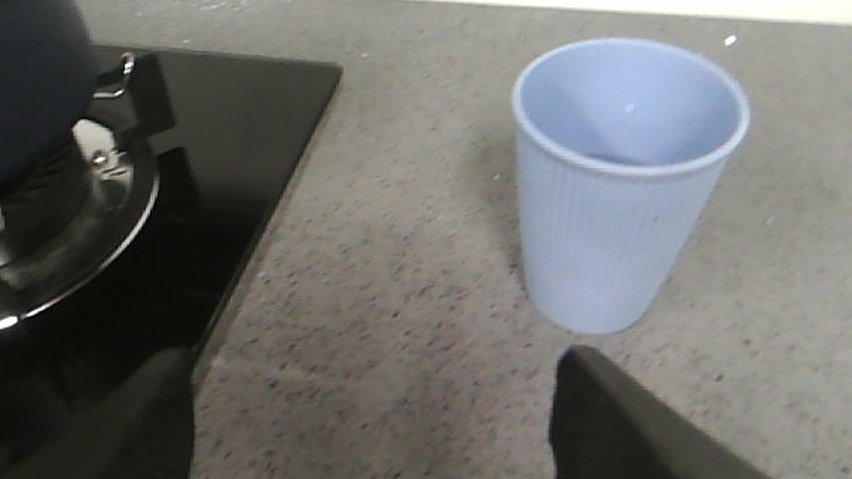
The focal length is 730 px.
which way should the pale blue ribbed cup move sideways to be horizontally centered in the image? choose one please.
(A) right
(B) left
B

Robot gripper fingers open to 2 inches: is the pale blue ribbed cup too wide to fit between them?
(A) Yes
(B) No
A

